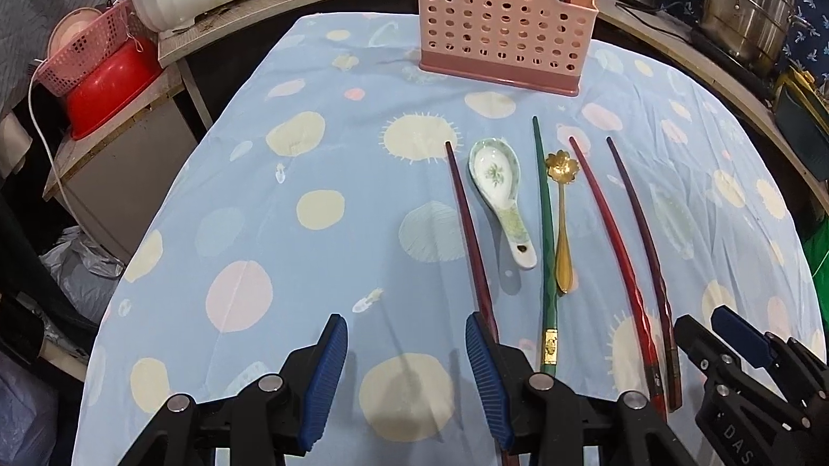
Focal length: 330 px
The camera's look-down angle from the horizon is 55 deg.
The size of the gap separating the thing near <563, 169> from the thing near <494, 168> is 24 mm.
